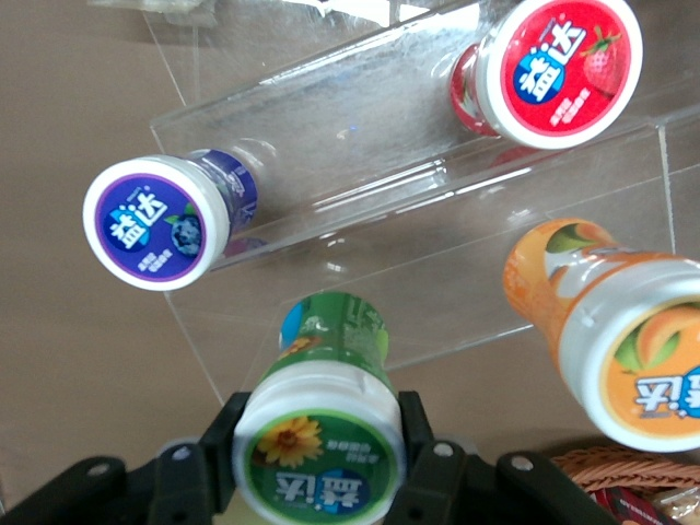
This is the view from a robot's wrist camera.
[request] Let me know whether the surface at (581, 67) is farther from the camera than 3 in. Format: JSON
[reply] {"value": true}
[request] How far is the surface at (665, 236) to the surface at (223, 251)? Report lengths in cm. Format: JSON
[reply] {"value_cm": 32.9}
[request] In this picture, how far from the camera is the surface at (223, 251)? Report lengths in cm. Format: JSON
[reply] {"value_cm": 19.5}
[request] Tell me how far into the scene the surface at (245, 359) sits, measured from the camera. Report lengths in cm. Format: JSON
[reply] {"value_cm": 37.9}
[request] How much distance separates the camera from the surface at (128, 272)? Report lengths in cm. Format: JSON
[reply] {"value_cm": 17.5}
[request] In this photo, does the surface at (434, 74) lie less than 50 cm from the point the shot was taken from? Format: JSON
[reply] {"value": true}
